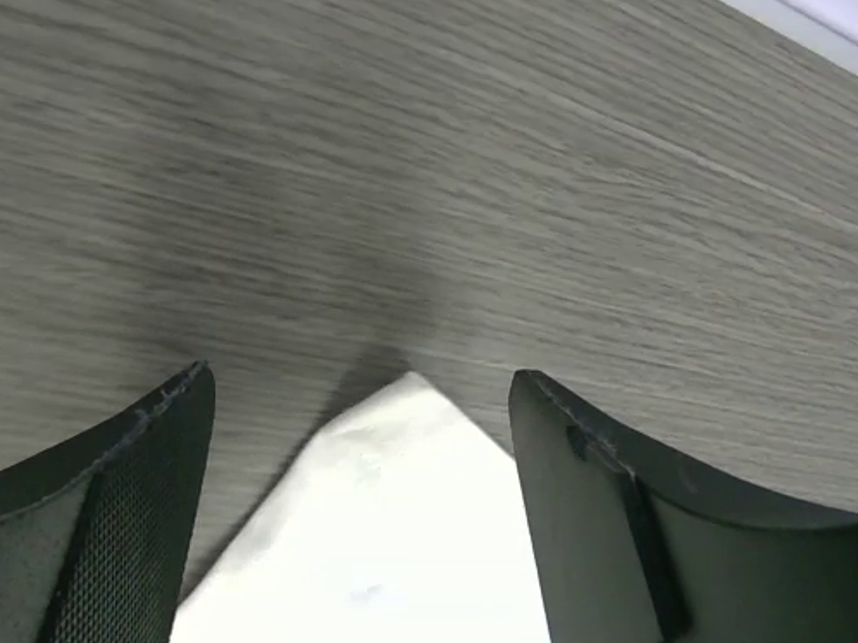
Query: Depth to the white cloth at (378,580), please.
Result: 7.1 inches
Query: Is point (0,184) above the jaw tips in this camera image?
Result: yes
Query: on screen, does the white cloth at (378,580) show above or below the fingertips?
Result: below
